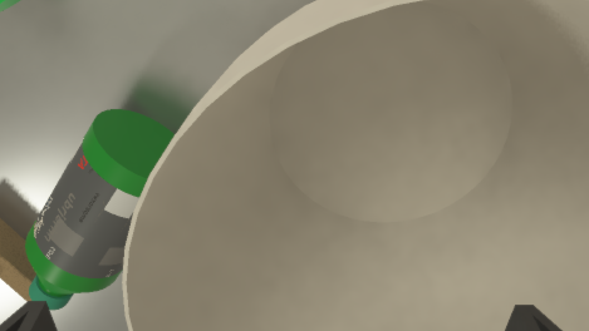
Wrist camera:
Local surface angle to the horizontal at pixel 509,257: 77°
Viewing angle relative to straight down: 27°
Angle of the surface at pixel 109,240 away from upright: 65°
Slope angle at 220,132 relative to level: 78°
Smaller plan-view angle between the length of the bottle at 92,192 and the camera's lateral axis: 55°
